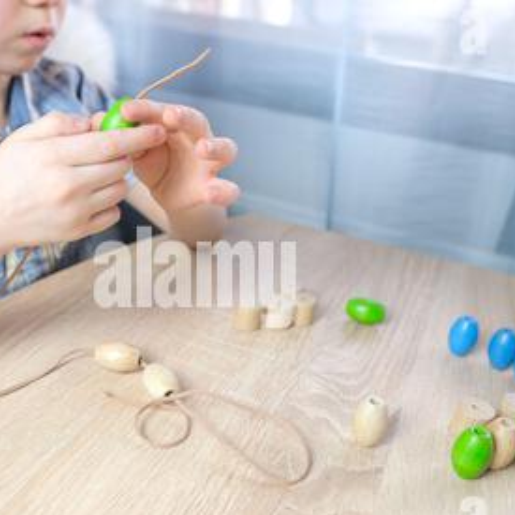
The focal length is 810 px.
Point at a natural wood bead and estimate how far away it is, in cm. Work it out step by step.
Position in the image: (504, 441)
Edges: (500, 469), (504, 416)
Size in pixels = √((504 - 500)² + (469 - 416)²) = 53 px
True size ≈ 2.7 cm
Depth = focal length · true size / size in pixels = 810 · 2.7 / 53 = 41.3 cm
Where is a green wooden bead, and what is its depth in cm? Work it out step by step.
Position in the image: (472, 452)
Edges: (463, 478), (482, 426)
Size in pixels = √((482 - 463)² + (478 - 426)²) = 55 px
True size ≈ 2.8 cm
Depth = focal length · true size / size in pixels = 810 · 2.8 / 55 = 41.2 cm
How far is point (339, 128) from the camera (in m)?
0.745
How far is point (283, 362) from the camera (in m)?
0.499
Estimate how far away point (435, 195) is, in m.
0.735
